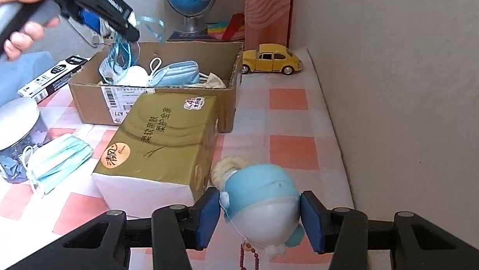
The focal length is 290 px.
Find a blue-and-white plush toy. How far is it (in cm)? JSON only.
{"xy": [261, 204], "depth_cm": 12.6}
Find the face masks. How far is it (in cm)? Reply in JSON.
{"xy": [178, 72], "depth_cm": 39.4}
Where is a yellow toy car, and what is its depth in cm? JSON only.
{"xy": [271, 58], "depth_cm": 47.6}
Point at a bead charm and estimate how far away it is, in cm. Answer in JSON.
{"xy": [249, 261], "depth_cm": 22.7}
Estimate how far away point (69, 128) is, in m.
0.355
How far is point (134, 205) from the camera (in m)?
0.239
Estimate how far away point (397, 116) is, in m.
0.207
